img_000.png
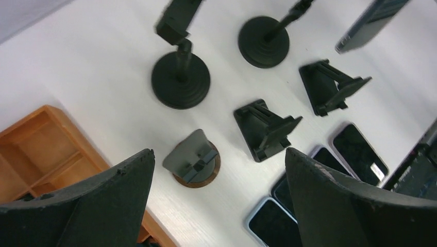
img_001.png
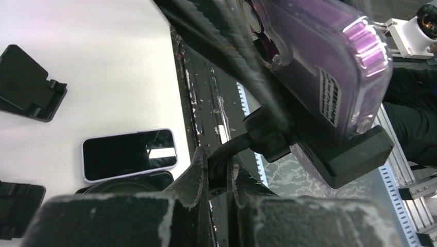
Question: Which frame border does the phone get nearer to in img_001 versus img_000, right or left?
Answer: Left.

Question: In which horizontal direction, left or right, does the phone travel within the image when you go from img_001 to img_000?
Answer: Right.

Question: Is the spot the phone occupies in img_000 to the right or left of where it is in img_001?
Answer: Right.

